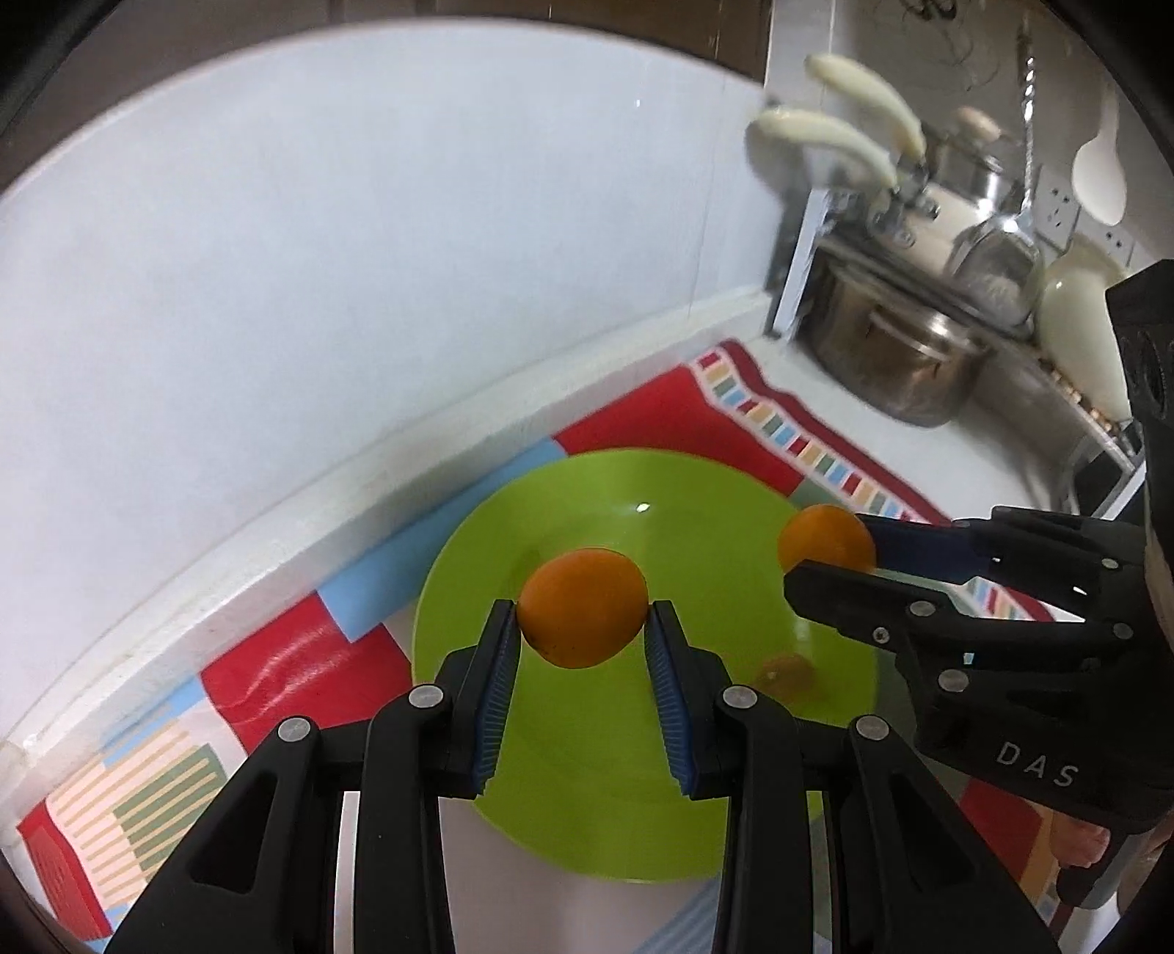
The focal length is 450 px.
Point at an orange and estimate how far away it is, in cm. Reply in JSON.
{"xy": [585, 604], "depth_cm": 10.8}
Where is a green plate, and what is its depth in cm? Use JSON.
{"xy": [585, 789], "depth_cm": 15.2}
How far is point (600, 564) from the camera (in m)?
0.114
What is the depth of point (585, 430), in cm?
27.3
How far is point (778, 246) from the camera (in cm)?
35.9
